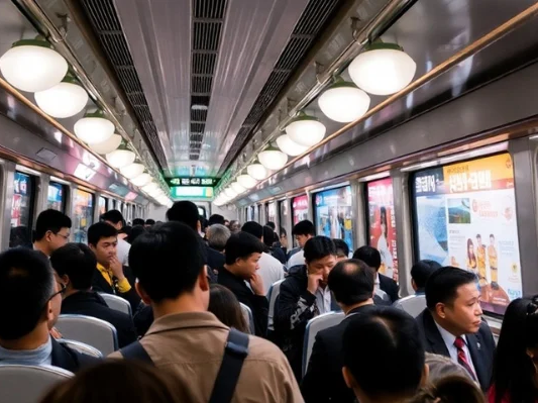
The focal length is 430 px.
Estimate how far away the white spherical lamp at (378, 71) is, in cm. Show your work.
Endpoints: (402, 48), (361, 89)
Real size ≈ 32.5 cm
Size in pixels = √((402 − 361)² + (89 − 48)²) = 58 px
Distance from the camera = focal length × real size ÷ size in pixels = 430 × 32.5 ÷ 58 = 240.9 cm
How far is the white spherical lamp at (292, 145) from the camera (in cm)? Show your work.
Endpoints: (276, 138), (302, 154)
Real size ≈ 34.9 cm
Size in pixels = √((302 − 276)² + (154 − 138)²) = 31 px
Distance from the camera = focal length × real size ÷ size in pixels = 430 × 34.9 ÷ 31 = 484.1 cm
